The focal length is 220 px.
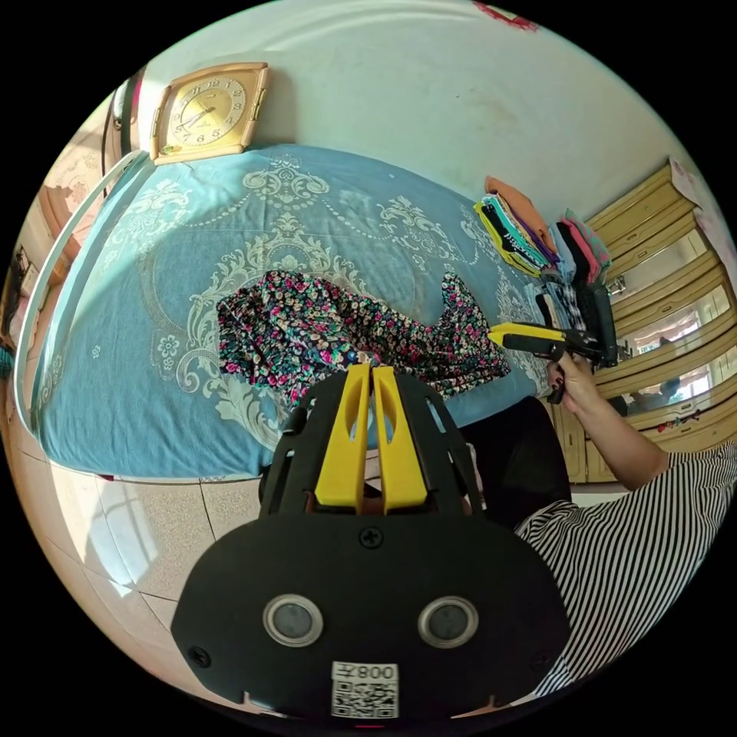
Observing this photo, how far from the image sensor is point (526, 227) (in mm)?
649

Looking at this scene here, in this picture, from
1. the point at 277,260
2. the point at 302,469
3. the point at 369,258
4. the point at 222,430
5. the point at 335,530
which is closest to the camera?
the point at 335,530

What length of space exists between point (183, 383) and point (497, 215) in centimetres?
125.0

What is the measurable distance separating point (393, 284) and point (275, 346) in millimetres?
303

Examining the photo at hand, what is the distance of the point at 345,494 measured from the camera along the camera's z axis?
0.062 metres

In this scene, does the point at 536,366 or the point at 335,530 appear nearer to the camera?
the point at 335,530

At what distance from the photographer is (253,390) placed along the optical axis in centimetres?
30.4

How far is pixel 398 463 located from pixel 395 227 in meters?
0.648

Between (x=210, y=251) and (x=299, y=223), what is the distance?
20.8 cm

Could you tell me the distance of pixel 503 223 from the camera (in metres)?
0.728

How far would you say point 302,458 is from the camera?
7.2cm

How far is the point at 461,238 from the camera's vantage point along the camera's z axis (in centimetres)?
66.5

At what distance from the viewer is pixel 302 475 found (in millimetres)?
67

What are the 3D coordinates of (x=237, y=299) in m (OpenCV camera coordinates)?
(-0.213, -0.120, 0.300)

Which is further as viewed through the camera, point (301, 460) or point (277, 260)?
point (277, 260)

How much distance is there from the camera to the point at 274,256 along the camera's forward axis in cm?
37.3

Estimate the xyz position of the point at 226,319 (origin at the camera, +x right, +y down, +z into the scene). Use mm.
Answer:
(-228, -87, 294)

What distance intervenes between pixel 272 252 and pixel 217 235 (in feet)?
0.455

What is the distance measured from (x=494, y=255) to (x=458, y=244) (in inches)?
9.00

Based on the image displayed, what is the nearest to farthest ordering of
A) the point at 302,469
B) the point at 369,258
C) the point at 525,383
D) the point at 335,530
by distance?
the point at 335,530
the point at 302,469
the point at 369,258
the point at 525,383

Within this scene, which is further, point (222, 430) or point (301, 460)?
point (222, 430)

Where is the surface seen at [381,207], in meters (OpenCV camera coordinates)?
(0.034, -0.496, 0.535)

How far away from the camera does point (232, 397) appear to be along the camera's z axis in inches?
11.36
